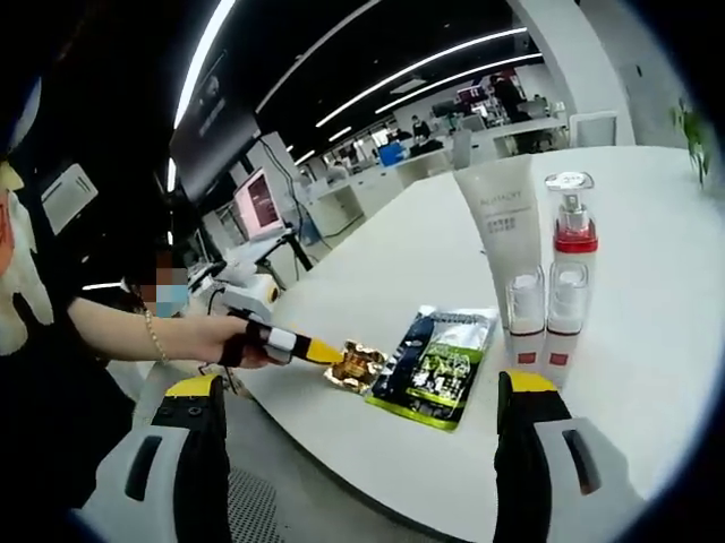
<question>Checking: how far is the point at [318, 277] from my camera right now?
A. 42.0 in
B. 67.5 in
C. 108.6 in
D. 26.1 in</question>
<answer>D. 26.1 in</answer>
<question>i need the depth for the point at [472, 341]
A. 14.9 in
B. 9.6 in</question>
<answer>B. 9.6 in</answer>
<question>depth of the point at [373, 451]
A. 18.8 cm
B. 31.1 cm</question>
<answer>A. 18.8 cm</answer>
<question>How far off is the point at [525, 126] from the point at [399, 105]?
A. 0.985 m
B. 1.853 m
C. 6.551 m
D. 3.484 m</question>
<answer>D. 3.484 m</answer>
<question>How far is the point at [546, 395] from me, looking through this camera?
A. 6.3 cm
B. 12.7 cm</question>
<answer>A. 6.3 cm</answer>
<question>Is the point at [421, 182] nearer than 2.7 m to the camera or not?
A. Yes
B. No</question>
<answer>A. Yes</answer>
